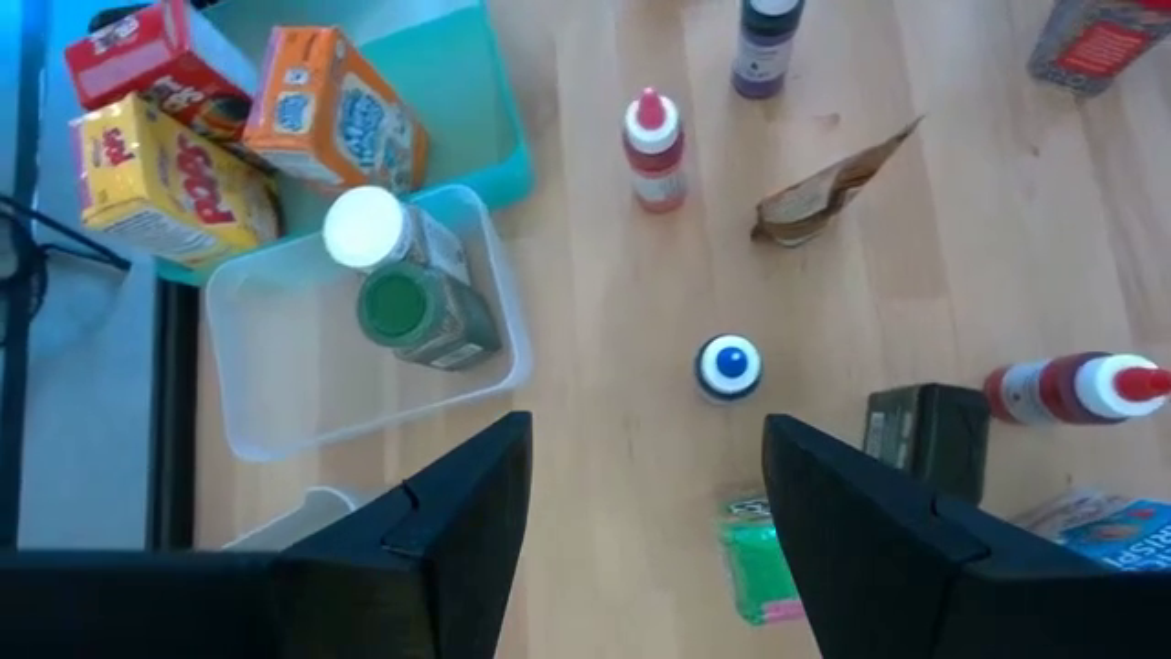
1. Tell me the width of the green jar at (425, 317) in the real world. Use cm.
about 5.0cm
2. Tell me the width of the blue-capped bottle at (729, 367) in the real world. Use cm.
about 3.0cm
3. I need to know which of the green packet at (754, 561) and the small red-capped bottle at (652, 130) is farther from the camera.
the small red-capped bottle
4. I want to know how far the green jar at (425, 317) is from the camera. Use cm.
about 30.0cm
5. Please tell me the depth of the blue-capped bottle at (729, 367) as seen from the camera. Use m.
about 0.281m
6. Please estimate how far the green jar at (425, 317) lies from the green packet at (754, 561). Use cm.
about 19.1cm
